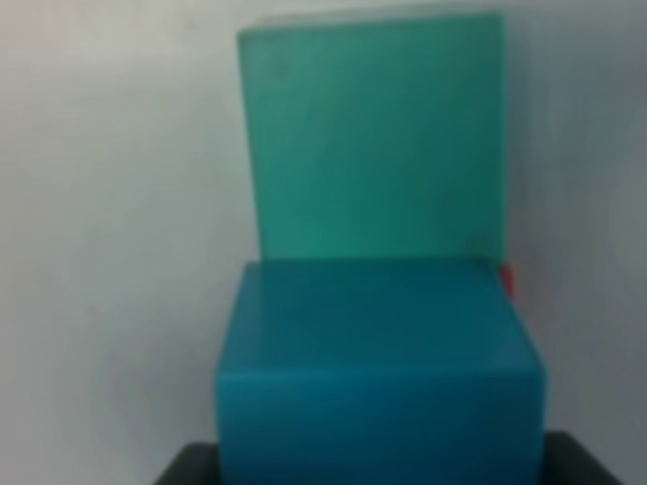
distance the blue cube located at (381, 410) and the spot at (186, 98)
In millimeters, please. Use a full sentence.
The direct distance between the blue cube located at (381, 410) and the spot at (186, 98) works out to 75mm.
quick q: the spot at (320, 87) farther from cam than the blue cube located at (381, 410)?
yes
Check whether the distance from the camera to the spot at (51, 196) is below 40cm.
yes
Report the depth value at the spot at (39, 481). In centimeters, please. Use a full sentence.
The spot at (39, 481) has a depth from the camera of 18.0cm.
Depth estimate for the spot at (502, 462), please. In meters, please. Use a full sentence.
The distance between the lens and the spot at (502, 462) is 0.109m.
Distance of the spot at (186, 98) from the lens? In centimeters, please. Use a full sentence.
Looking through the camera, the spot at (186, 98) is about 15.6cm away.
